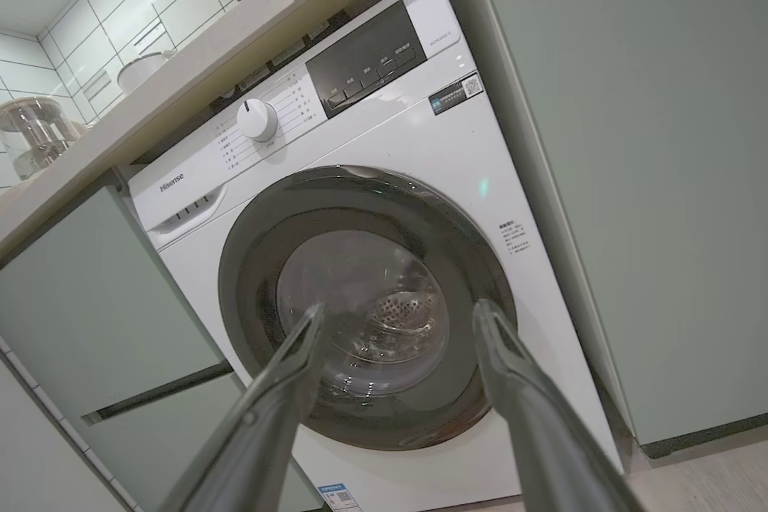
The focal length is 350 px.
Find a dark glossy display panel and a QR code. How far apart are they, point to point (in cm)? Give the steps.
Dark glossy display panel: pixel (365, 56), depth: about 45.8 cm
QR code: pixel (473, 87), depth: about 43.5 cm
Gap across the image: about 14.8 cm
Depth gap = 45.8 - 43.5 = 2.3 cm
Straight-line distance = sqrt(gap across the image^2 + depth gap^2) = sqrt(14.8^2 + 2.3^2) = 15.0 cm
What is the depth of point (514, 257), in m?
0.49
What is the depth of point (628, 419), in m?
0.56
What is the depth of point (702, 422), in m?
0.54
